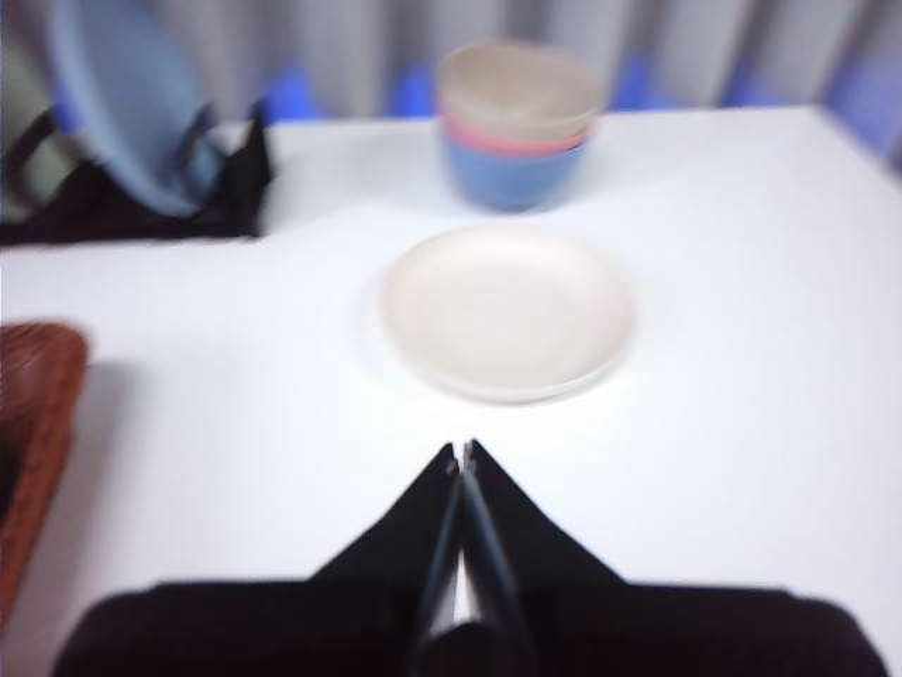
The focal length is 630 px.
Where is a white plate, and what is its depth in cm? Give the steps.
Location: (509, 310)
Endpoints: (384, 313), (632, 313)
Apparent size = 632 - 384 = 248 px
Actual size ≈ 19.2 cm
Distance = focal length * actual size / apparent size = 630 * 19.2 / 248 = 48.8 cm
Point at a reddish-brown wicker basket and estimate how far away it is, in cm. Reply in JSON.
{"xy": [42, 356], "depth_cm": 40.2}
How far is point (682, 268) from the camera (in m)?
0.580
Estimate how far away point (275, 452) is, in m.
0.418
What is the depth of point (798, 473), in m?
0.418
